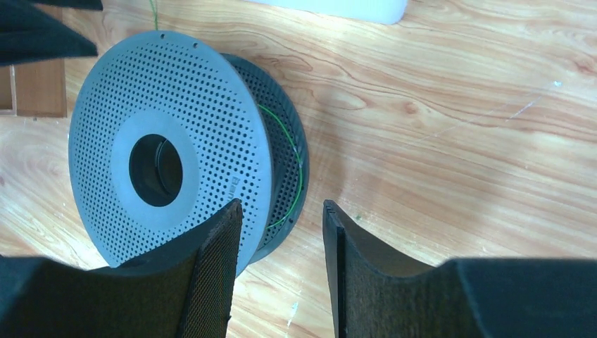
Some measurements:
depth at the surface at (357, 125) - 23 cm.
depth of the surface at (388, 172) - 22 cm.
measured distance the surface at (445, 85) to the surface at (357, 125) - 6 cm.
